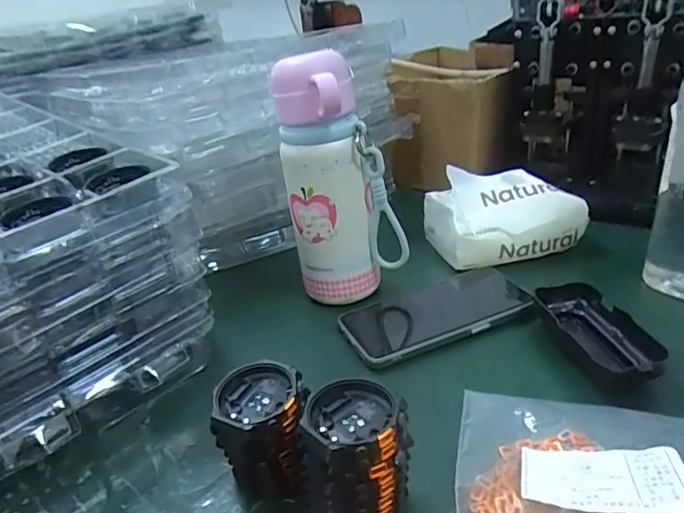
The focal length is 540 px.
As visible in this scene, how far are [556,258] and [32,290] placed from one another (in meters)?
0.461

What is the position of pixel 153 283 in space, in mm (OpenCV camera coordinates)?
(-138, 20, 394)

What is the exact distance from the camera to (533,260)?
1.764ft

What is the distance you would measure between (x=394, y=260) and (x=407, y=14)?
0.707m

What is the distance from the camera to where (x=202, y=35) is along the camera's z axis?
1.066 m

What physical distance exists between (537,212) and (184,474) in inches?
15.47

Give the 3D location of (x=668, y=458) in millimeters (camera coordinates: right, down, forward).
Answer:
(173, 107, 286)

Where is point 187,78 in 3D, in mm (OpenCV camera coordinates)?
(-148, -170, 514)

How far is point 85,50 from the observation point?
907 millimetres

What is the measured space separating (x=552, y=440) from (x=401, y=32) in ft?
1.640

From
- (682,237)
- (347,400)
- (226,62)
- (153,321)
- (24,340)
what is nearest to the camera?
(347,400)

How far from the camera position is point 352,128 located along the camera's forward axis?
0.448m

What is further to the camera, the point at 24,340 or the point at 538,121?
the point at 538,121

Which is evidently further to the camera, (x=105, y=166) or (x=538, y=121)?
(x=538, y=121)

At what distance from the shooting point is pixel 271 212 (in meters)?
0.576

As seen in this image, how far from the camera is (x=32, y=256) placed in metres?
0.319

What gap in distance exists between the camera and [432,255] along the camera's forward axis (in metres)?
0.579

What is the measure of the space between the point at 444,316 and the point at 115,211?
0.307m

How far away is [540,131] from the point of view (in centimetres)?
63.0

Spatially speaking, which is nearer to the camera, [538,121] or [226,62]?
[226,62]

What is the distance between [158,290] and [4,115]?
1.087ft

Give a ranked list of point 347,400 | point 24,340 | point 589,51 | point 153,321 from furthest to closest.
point 589,51 > point 153,321 > point 24,340 > point 347,400

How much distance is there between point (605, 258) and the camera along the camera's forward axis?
21.23 inches
